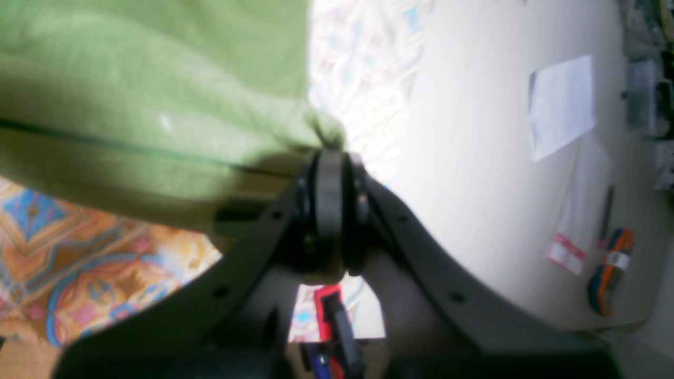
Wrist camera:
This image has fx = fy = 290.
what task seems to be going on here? handling or folding a cloth
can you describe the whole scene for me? a dark gripper reaches in from the bottom of the frame over a green cloth, with colourful patterned fabric around it. to the right is a plain white surface with some white paper and a few small items along its far side. the picture is a bit blurry, and there's something red and black below the gripper.
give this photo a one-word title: fabric
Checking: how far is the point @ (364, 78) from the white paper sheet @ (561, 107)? Approximately 0.429 metres.
